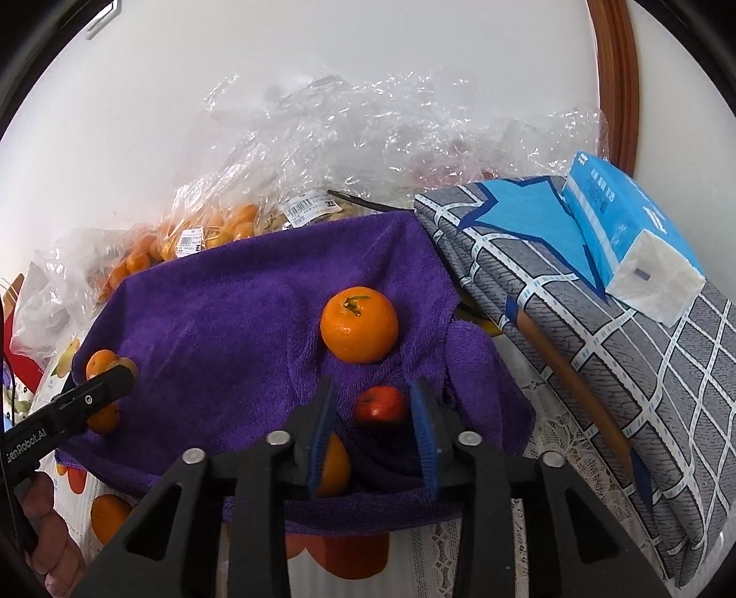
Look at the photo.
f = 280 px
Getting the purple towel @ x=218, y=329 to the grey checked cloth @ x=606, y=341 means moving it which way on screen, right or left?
right
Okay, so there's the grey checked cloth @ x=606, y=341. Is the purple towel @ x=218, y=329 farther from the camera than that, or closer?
farther
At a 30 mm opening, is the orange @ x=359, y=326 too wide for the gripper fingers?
yes
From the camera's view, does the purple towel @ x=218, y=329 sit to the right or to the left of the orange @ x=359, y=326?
left
